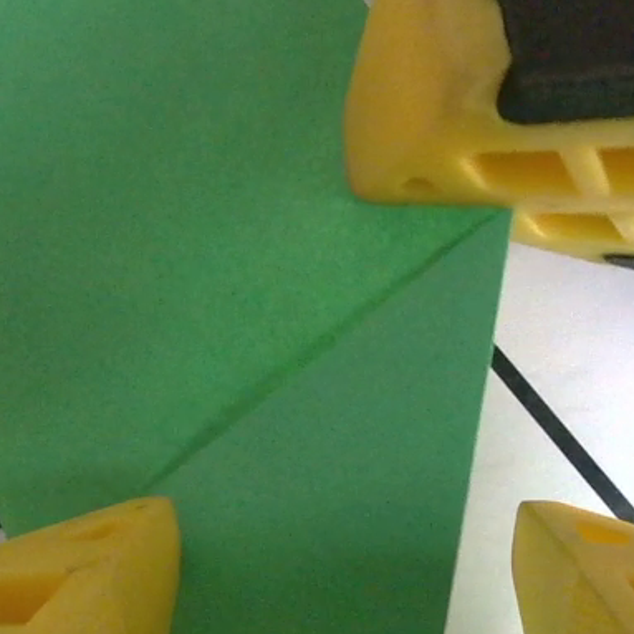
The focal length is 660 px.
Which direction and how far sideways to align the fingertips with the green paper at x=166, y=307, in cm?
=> left 3
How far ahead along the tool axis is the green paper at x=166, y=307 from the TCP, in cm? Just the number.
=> 3
